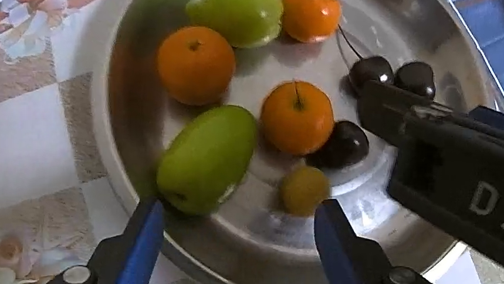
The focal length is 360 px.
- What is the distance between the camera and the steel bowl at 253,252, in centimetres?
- ~16.6 centimetres
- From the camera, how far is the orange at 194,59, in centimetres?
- ~17.1 centimetres
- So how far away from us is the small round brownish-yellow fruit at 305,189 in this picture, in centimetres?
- ~16.7 centimetres
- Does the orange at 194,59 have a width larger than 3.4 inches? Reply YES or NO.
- NO
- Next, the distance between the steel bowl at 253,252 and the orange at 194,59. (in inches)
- ~3.8 inches
